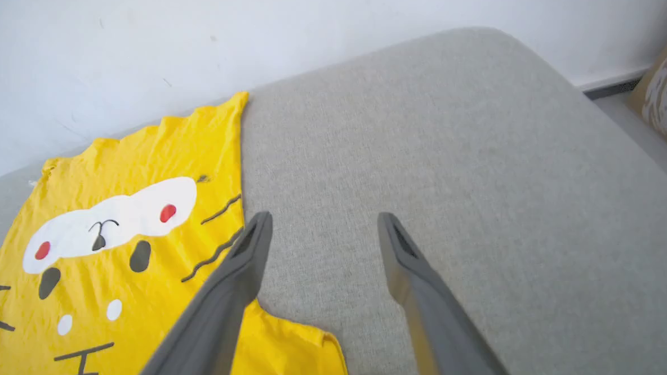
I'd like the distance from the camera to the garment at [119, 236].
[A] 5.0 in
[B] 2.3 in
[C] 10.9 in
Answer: C
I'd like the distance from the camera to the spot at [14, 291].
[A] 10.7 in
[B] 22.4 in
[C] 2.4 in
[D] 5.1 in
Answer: A
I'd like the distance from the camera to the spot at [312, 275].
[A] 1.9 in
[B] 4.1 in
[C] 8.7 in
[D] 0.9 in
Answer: C
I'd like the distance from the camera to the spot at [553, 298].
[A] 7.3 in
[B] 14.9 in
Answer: A
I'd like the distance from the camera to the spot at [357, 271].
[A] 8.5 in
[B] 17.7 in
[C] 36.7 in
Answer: A
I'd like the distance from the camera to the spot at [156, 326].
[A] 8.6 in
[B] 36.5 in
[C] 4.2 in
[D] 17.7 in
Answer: A
